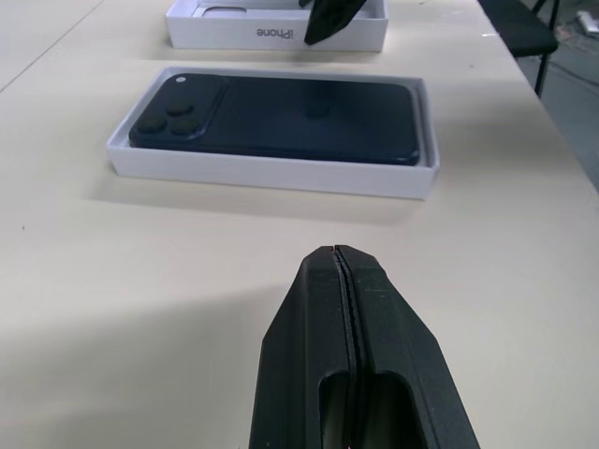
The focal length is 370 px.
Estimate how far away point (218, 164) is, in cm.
18.2
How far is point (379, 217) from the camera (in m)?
0.178
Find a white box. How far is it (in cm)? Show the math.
Position in the image: (282, 173)
Edges: (127, 116), (435, 140)
Apparent size = sqrt((435 - 127)^2 + (140 - 116)^2) = 309 px
Real size: about 16.4 cm
Depth = focal length * real size / apparent size = 370 * 16.4 / 309 = 19.6 cm
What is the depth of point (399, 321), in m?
0.066
